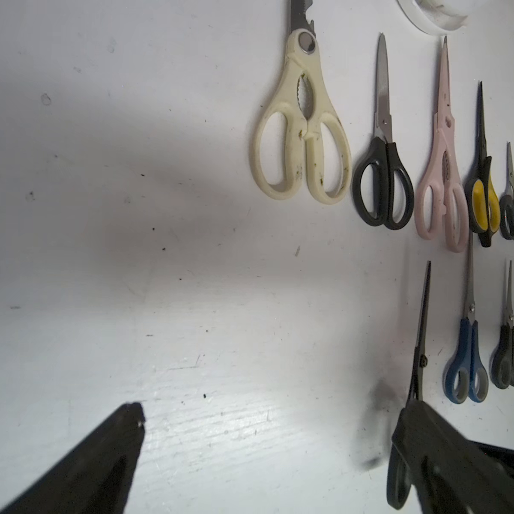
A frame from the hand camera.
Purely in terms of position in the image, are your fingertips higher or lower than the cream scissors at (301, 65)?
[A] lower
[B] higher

A

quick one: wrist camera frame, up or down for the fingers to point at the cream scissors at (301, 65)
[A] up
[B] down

A

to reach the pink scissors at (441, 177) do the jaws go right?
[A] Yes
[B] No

A

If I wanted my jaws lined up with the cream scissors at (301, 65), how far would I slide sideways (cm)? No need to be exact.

Right by 2 cm

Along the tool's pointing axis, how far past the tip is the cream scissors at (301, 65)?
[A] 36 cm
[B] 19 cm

B

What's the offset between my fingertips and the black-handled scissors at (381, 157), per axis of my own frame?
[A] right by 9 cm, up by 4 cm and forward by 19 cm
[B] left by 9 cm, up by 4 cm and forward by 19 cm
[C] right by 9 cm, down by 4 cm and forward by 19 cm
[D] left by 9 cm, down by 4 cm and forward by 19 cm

A

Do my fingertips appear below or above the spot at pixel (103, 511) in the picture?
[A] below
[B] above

B

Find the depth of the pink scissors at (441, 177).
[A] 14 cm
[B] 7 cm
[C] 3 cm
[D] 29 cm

D

